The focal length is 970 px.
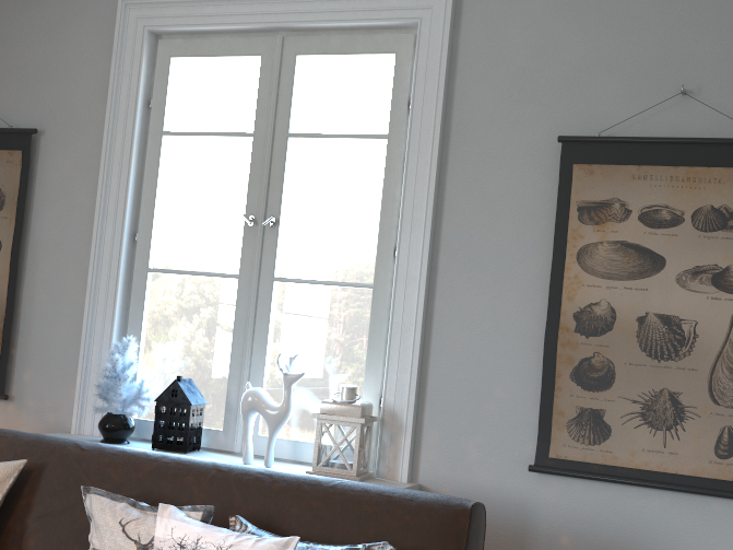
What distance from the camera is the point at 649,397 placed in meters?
3.09

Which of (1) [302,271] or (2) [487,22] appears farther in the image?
(1) [302,271]

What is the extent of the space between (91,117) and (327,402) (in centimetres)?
164

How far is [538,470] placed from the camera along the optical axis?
3188 mm

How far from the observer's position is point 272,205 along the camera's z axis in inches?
148

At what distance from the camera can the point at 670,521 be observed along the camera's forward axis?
120 inches

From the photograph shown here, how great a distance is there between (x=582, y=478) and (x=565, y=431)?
0.16m

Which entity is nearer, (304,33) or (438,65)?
(438,65)

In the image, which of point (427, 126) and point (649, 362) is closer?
point (649, 362)

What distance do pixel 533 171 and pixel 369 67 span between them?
774 millimetres

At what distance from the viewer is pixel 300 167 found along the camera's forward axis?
3.73 meters

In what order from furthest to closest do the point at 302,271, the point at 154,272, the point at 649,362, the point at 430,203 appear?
the point at 154,272 → the point at 302,271 → the point at 430,203 → the point at 649,362

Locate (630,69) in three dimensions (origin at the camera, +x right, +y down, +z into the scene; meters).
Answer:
(0.89, -0.69, 3.25)

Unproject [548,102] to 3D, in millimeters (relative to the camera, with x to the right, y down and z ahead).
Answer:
(631, -596, 3348)

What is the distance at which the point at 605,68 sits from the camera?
10.8 ft

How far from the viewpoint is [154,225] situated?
3951 millimetres

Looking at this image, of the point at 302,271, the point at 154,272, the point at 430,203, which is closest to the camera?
the point at 430,203

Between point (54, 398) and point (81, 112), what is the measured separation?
46.8 inches

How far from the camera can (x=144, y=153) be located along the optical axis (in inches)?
158

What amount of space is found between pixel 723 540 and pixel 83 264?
2648mm

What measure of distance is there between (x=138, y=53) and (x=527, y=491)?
2319 millimetres

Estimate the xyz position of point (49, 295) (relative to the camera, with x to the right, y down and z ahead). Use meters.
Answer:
(-1.31, 0.09, 4.05)

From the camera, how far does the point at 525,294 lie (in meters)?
3.31
